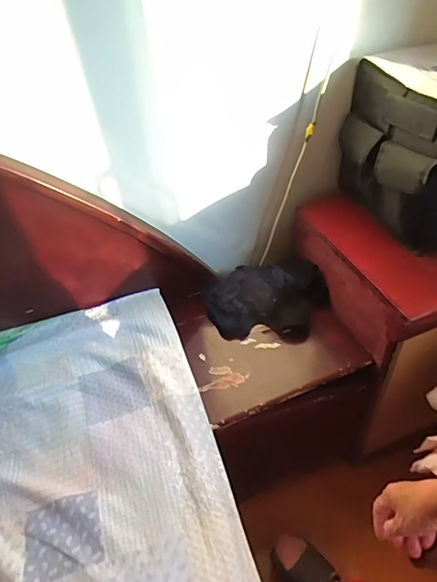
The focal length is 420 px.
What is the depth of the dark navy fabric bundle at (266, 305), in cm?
98.3
